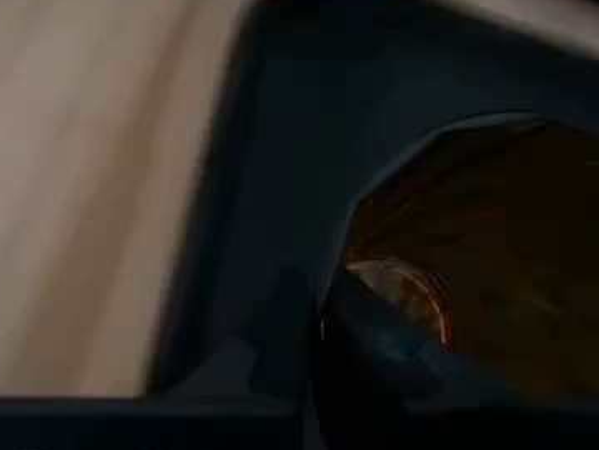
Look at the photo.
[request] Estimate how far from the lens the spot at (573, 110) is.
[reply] ~14 inches.
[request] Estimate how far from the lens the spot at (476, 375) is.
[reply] ~3 inches.
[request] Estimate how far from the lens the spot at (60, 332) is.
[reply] ~9 inches.
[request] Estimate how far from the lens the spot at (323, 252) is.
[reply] ~11 inches.
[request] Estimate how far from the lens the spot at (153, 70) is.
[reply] ~11 inches.
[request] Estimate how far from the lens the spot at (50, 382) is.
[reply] ~9 inches.
